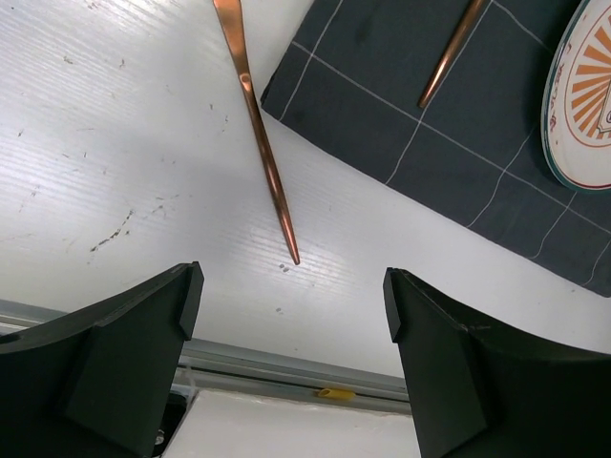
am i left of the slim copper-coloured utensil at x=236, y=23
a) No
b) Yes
a
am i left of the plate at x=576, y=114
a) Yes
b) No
a
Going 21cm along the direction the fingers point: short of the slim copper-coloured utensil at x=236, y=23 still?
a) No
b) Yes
a
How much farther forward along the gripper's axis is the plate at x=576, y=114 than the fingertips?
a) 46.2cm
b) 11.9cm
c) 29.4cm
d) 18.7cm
d
